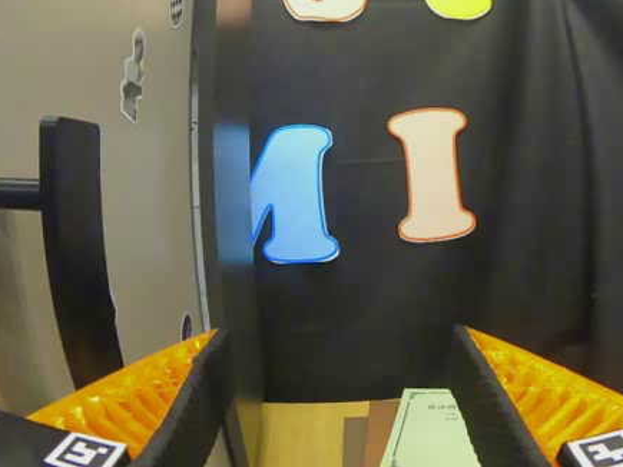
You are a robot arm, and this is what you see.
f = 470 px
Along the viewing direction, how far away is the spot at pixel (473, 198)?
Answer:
0.900m
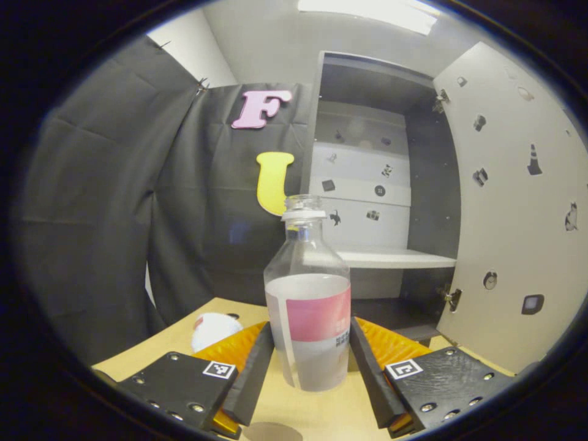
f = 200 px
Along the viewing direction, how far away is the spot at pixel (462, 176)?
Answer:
0.321m
